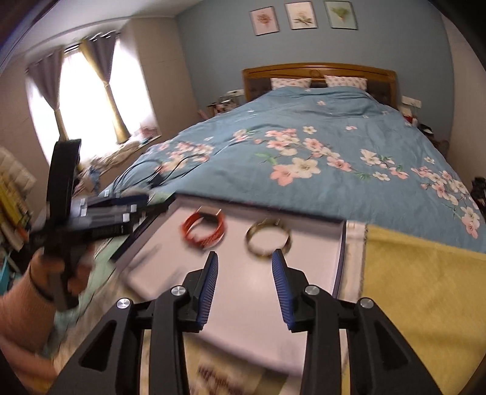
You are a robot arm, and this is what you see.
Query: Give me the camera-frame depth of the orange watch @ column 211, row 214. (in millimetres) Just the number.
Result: 280
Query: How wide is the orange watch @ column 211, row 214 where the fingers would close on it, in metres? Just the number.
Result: 0.067
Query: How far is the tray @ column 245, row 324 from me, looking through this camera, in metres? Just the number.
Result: 0.169
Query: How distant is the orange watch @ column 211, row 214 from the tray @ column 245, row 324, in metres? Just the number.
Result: 0.166
